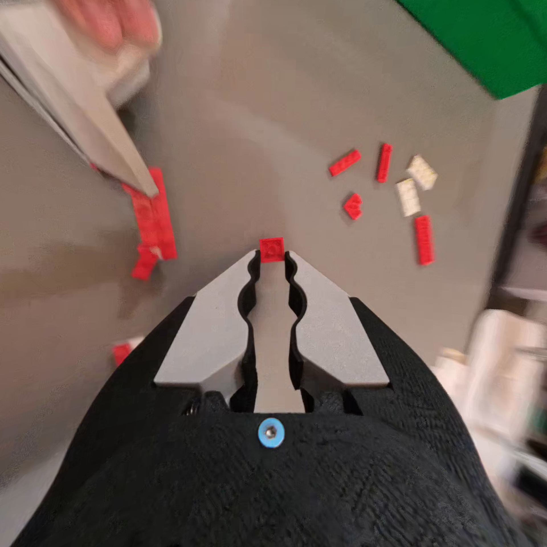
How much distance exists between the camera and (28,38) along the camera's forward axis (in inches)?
2.63

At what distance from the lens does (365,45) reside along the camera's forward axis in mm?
189

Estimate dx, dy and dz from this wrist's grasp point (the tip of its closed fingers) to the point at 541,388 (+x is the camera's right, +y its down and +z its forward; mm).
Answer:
(467, 214, 246)

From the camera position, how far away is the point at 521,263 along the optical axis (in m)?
0.29

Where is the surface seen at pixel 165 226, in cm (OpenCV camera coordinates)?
(-5.8, -2.5, 12.4)

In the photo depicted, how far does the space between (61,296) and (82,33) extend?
0.12m

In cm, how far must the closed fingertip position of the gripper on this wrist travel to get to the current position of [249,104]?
10.5

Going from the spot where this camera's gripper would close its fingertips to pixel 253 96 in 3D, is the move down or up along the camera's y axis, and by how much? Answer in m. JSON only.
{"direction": "up", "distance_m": 0.110}

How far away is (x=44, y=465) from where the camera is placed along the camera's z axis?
0.426ft

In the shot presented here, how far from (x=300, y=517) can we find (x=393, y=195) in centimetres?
23.4

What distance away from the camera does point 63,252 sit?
0.13 metres

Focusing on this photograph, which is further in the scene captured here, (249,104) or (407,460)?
(249,104)

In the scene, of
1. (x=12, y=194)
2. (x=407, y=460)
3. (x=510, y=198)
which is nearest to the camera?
(x=407, y=460)

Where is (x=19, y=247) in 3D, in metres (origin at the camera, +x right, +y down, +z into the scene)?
(-0.132, -0.013, 0.119)

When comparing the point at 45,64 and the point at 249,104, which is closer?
the point at 45,64

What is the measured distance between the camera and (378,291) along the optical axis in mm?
217

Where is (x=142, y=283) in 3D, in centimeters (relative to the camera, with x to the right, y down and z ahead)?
(-8.1, 0.6, 14.2)

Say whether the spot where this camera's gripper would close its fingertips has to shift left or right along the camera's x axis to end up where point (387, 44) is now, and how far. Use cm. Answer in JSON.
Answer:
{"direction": "right", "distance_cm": 9.8}

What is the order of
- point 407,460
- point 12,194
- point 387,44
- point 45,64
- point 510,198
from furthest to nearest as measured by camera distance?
point 510,198
point 387,44
point 12,194
point 45,64
point 407,460

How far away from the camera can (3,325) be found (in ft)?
0.39

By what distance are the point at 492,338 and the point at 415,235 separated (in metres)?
0.19

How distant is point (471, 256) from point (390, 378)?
0.28 m

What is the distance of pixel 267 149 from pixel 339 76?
0.294ft

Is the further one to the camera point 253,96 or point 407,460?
point 253,96

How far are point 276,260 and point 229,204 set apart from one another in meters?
0.05

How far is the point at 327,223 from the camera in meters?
0.19

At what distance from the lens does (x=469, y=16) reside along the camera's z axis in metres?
0.19
